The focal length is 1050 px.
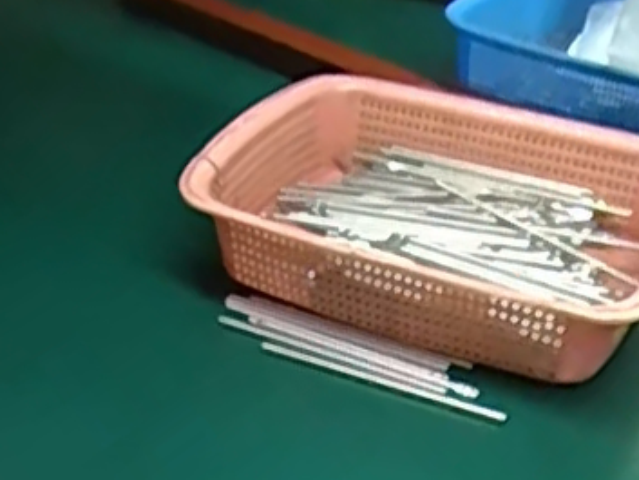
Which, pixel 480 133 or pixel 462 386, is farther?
pixel 480 133

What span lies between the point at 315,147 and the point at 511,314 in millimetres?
252

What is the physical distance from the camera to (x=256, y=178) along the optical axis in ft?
2.354

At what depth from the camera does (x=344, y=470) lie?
0.531 m

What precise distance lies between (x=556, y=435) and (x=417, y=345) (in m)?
0.095

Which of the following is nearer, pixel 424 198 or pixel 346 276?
pixel 346 276

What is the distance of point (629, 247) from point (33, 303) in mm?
683

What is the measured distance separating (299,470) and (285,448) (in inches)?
0.63

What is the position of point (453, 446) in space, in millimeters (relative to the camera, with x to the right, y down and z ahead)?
(70, 108, 552)

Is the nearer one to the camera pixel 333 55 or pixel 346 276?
pixel 346 276

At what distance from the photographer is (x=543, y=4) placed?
39.08 inches

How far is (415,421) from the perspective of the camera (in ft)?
1.858

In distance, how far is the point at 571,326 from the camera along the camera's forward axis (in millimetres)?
577

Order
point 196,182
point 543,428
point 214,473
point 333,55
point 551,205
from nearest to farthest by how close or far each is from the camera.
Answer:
point 214,473 → point 543,428 → point 196,182 → point 551,205 → point 333,55

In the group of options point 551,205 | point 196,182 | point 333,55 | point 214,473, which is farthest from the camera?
point 333,55

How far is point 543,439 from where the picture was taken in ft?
1.878

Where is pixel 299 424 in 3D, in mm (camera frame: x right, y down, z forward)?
(-10, 97, 552)

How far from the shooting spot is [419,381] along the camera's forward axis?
23.56 inches

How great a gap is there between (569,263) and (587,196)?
8.3 centimetres

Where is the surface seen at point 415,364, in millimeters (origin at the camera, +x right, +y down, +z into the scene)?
(56, 72, 611)

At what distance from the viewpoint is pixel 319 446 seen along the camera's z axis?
0.542m

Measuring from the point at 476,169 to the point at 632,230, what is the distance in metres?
0.114

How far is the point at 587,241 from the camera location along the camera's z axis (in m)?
0.716
